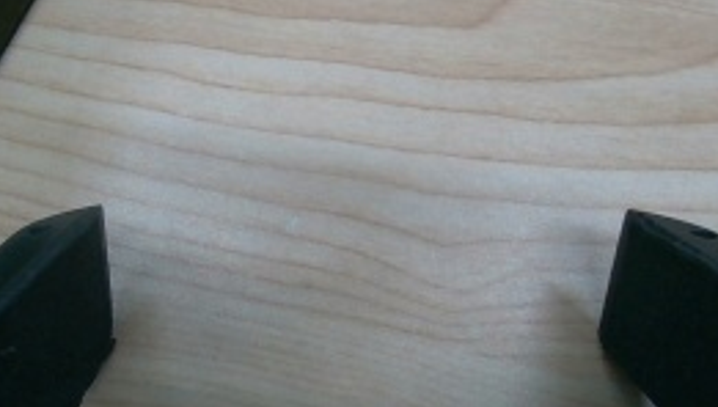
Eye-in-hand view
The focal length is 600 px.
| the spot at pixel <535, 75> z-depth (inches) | 5.1 |
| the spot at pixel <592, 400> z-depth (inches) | 3.9 |
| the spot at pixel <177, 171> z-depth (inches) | 4.4 |
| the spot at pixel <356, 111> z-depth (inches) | 4.8 |
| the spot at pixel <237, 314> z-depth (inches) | 3.9 |
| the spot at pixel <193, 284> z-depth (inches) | 4.0 |
